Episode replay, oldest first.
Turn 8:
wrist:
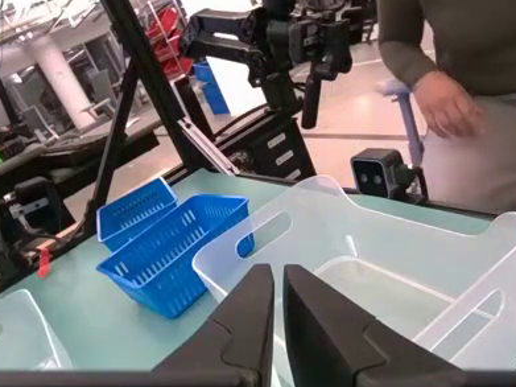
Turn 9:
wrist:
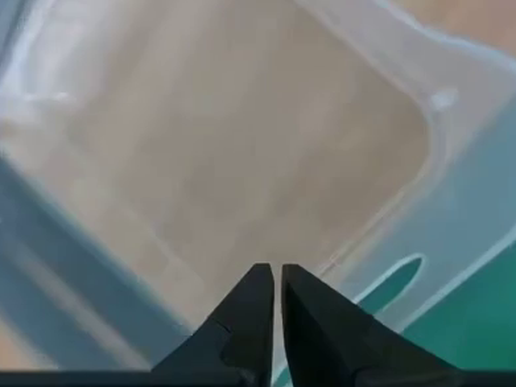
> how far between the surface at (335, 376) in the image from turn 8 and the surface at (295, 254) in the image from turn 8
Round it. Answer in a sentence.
Taking depth into account, the surface at (335, 376) in the image from turn 8 and the surface at (295, 254) in the image from turn 8 are 33 cm apart.
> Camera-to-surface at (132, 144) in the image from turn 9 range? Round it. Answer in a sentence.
The camera sees the surface at (132, 144) in the image from turn 9 at a depth of 21 cm.
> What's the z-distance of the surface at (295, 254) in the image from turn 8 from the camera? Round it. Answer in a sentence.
From the lens, the surface at (295, 254) in the image from turn 8 is about 39 cm away.
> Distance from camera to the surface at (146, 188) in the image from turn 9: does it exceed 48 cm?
No.
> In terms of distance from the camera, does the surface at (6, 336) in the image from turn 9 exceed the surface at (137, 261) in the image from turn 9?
Yes.
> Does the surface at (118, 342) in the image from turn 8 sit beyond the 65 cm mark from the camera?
No.
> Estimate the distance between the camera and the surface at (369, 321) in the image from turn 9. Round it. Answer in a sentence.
The distance from the camera to the surface at (369, 321) in the image from turn 9 is 7 cm.
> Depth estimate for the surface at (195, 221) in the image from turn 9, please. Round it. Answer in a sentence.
The distance from the camera to the surface at (195, 221) in the image from turn 9 is 20 cm.
